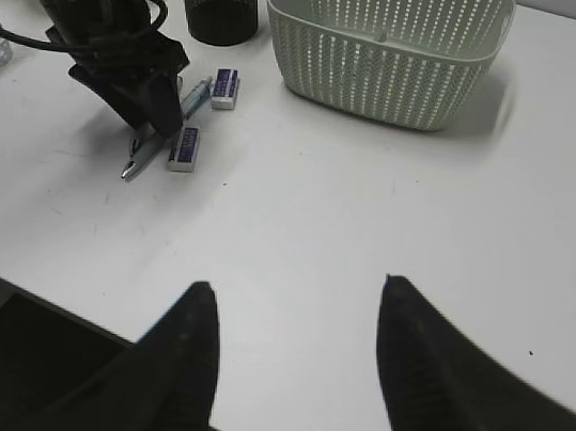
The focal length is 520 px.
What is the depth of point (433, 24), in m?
0.539
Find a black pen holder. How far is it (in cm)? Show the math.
Location: (220, 8)
Endpoints: (185, 11), (258, 11)
Size in pixels = 258 - 185 = 73 px
Physical size: about 7.5 cm
Depth = focal length * physical size / size in pixels = 520 * 7.5 / 73 = 53.4 cm
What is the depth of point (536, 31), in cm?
59.0
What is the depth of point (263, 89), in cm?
51.9
